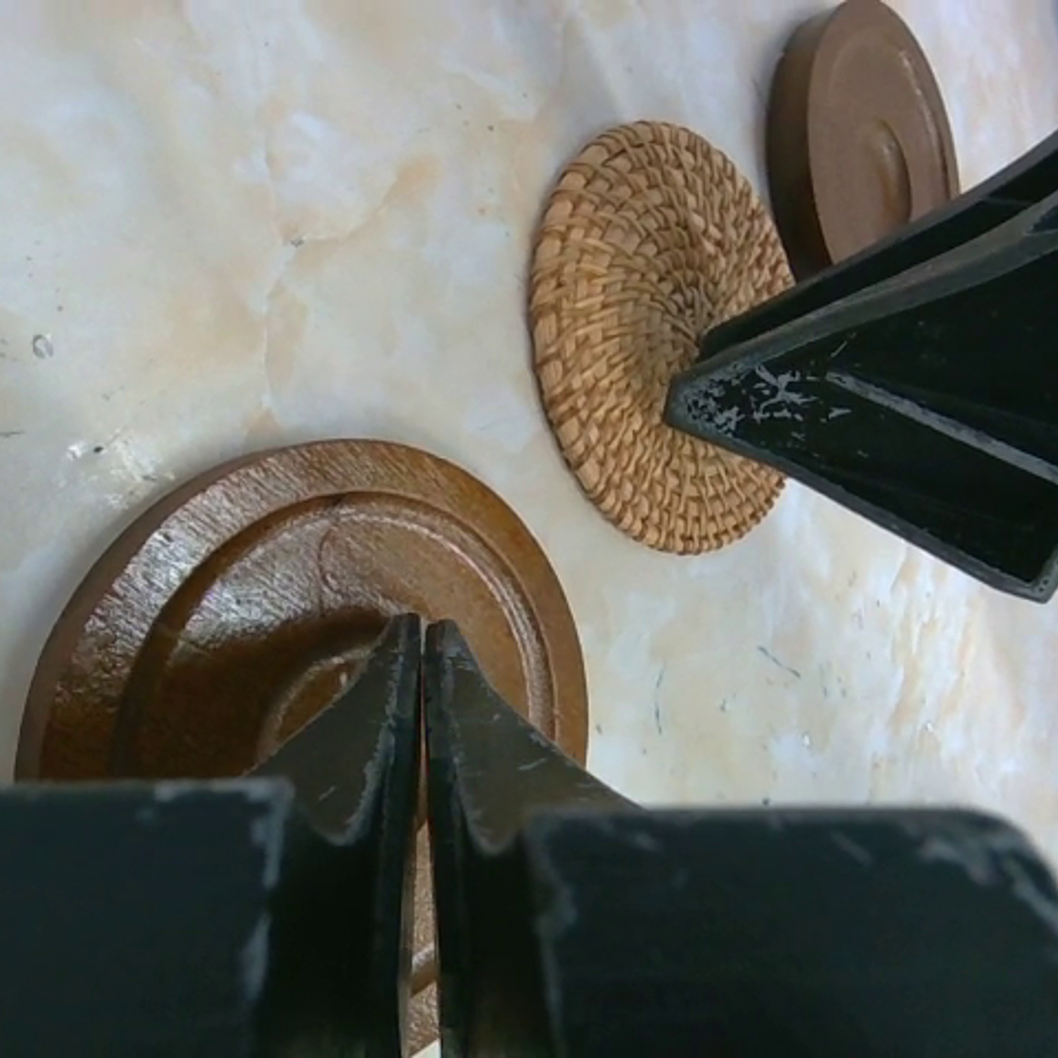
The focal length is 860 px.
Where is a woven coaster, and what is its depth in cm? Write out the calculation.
Position in the image: (655, 241)
Opposite edges: (648, 544), (667, 123)
Size in the image = sqrt((667 - 648)**2 + (544 - 123)**2) = 421 px
True size ~ 10.4 cm
Distance = focal length * true size / size in the image = 860 * 10.4 / 421 = 21.2 cm
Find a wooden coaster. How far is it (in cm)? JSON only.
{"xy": [234, 607], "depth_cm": 13.5}
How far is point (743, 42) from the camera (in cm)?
24.0
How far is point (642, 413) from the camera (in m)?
0.201
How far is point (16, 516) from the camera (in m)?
0.123
